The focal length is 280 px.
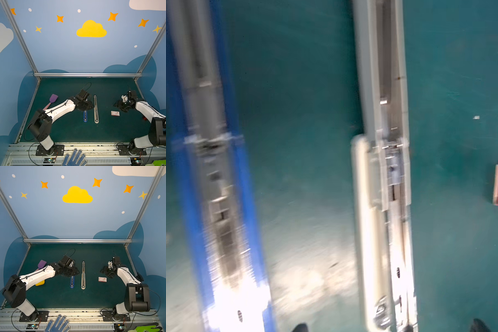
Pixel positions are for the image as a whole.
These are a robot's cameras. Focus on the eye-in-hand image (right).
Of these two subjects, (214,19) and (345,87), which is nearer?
(214,19)

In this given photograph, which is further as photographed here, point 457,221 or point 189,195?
point 457,221

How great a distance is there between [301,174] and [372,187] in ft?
0.157

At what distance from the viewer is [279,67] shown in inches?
7.02

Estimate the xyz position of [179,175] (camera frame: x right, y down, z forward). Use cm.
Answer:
(-7.8, 0.5, 16.7)

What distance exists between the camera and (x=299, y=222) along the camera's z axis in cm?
19.2

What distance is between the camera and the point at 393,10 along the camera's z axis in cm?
16.9

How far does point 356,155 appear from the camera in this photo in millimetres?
196

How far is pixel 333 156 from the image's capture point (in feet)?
0.643

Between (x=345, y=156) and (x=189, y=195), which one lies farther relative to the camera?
(x=345, y=156)

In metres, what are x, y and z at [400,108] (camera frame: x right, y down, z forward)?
(0.046, -0.035, 0.178)

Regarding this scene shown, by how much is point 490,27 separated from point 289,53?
18.8 cm

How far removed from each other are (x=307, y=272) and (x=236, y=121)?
103 millimetres

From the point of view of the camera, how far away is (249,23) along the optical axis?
6.72 inches

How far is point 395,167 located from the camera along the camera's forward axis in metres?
0.182

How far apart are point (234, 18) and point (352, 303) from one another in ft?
0.633

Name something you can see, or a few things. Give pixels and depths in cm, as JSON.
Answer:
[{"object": "blue stapler", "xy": [203, 159], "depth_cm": 16.1}, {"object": "longer white-grey stapler", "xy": [383, 117], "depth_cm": 17.5}]

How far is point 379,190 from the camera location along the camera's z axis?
0.180 meters
